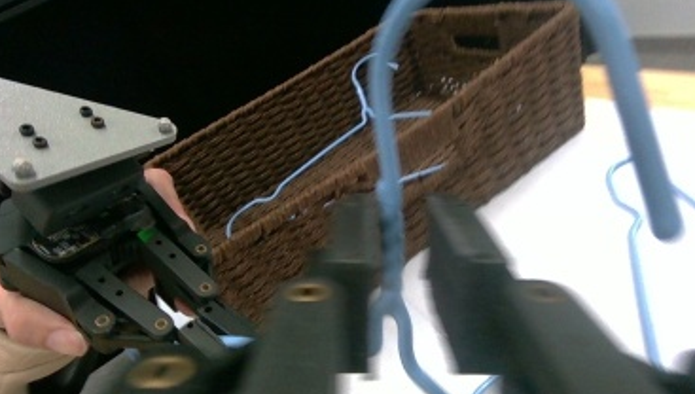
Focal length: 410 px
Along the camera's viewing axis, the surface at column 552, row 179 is 0.36 meters out.
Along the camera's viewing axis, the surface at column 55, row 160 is 0.16 meters out.
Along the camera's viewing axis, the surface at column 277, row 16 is 0.78 meters out.
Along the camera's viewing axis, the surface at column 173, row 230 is 0.21 meters out.
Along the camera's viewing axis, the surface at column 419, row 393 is 0.26 meters out.
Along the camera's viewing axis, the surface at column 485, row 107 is 0.33 meters out.
